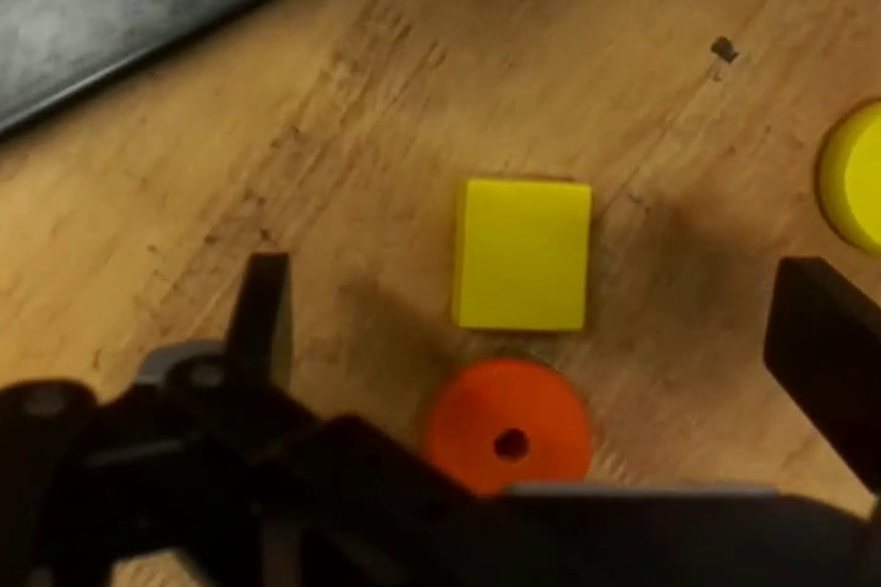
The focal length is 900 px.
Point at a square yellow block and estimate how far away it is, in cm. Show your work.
Location: (523, 251)
Endpoints: (517, 329), (526, 182)
Apparent size = sqrt((526 - 517)^2 + (329 - 182)^2) = 147 px
Real size ≈ 3.1 cm
Distance = focal length * real size / apparent size = 900 * 3.1 / 147 = 19.0 cm
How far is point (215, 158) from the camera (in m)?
0.193
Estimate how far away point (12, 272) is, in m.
0.189
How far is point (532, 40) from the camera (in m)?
0.200
